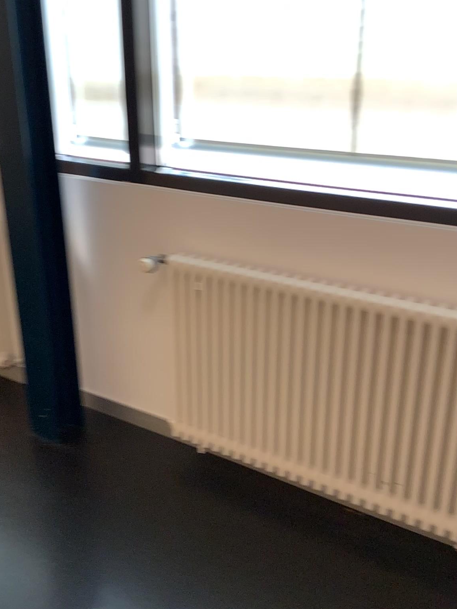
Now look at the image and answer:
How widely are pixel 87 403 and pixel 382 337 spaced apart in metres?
1.48

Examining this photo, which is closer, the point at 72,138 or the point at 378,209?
the point at 378,209

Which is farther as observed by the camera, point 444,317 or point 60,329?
point 60,329

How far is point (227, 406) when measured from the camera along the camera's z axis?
2277 mm

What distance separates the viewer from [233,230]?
2.13 m

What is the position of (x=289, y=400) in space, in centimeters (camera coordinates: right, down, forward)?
(21, 32, 214)

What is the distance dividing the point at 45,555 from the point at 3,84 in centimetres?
161

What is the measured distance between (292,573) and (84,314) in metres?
1.31

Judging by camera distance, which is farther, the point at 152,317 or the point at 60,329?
the point at 60,329

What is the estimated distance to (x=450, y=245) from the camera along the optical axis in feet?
5.92

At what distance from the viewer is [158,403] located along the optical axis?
2448mm

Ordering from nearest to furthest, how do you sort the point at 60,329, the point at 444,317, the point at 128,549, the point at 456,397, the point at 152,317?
the point at 444,317 < the point at 456,397 < the point at 128,549 < the point at 152,317 < the point at 60,329

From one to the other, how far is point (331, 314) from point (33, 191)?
126cm

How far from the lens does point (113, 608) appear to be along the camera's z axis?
6.14 feet

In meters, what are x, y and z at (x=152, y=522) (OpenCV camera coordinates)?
(-0.26, 0.75, 2.20)

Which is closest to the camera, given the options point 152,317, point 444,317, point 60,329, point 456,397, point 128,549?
point 444,317

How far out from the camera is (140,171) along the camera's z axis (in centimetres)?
229

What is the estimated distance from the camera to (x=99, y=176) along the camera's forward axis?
7.75 ft

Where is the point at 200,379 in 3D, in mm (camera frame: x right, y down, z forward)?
(-102, 271, 2294)

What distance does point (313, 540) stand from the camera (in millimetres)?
2133

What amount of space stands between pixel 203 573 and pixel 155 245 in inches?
43.8

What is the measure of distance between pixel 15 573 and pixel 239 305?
3.58 ft

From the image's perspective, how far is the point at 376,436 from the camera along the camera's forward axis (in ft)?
6.70
